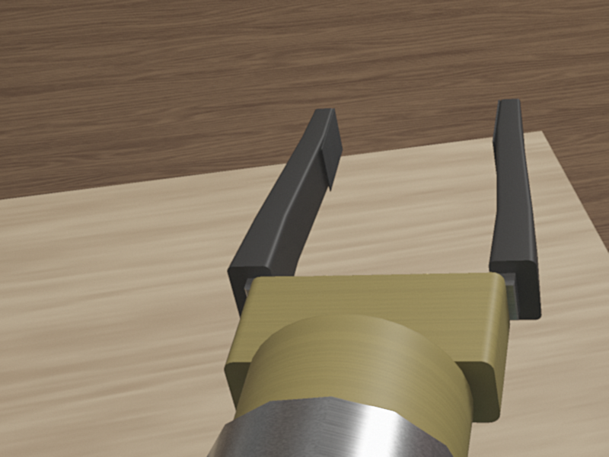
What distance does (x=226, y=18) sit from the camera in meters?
2.34

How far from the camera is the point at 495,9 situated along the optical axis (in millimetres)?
2459

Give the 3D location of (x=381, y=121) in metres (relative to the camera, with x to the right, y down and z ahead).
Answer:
(0.121, -0.169, 2.238)

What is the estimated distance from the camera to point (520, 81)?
2348mm

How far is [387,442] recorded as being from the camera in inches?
14.90

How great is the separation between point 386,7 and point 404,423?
6.820 feet

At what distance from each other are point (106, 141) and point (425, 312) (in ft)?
5.63

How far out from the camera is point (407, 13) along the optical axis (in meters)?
2.42

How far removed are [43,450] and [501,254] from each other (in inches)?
14.11

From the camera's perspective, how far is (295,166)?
1.744 ft

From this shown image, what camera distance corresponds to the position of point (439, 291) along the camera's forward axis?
45.6cm

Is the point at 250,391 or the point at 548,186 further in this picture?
the point at 548,186

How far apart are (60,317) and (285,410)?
1.410ft

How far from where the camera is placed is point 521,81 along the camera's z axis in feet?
7.70

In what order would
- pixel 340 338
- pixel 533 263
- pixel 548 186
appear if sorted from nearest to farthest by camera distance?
pixel 340 338
pixel 533 263
pixel 548 186

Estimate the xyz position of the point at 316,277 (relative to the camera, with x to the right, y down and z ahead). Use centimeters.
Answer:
(0.4, 1.6, 47.3)

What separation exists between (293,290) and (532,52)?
78.54 inches

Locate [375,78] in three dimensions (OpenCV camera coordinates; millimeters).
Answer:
(115, -244, 2301)

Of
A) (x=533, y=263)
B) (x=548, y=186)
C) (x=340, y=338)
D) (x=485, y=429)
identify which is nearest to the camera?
(x=340, y=338)

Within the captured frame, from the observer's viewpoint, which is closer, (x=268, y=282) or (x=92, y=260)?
(x=268, y=282)

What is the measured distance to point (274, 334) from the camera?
430mm

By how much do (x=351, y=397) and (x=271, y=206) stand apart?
133 mm

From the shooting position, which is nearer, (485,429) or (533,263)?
(533,263)
